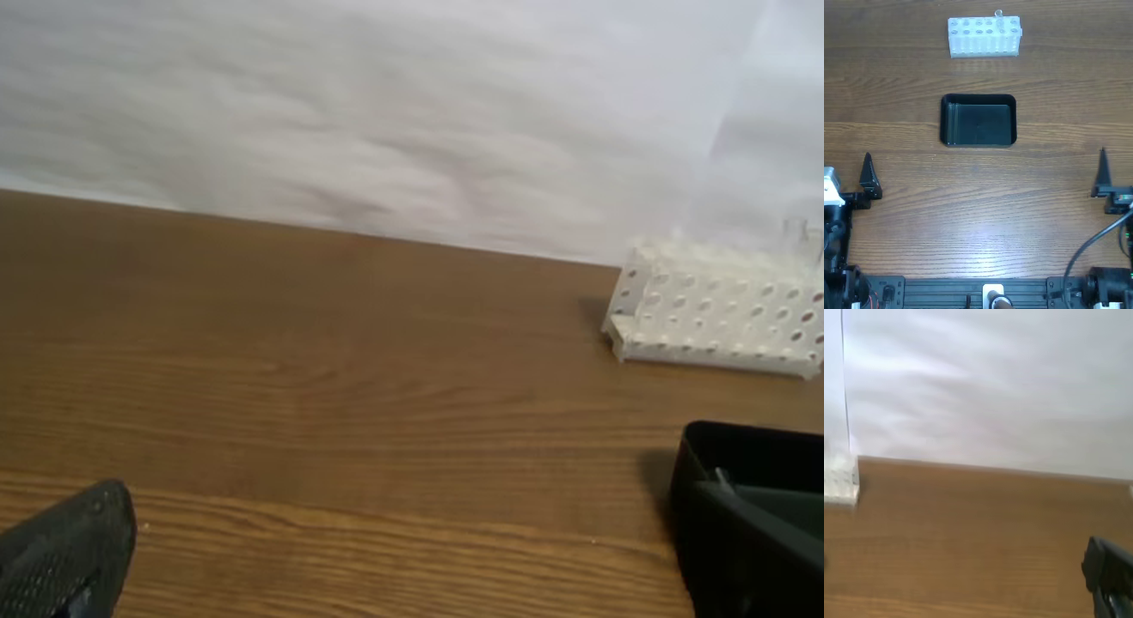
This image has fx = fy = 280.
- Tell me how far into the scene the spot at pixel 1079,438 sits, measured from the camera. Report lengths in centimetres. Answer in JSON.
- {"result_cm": 70.5}
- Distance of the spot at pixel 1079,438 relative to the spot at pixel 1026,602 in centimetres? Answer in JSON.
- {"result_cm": 42.2}
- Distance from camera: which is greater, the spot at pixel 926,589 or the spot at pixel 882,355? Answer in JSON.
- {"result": "spot at pixel 882,355"}
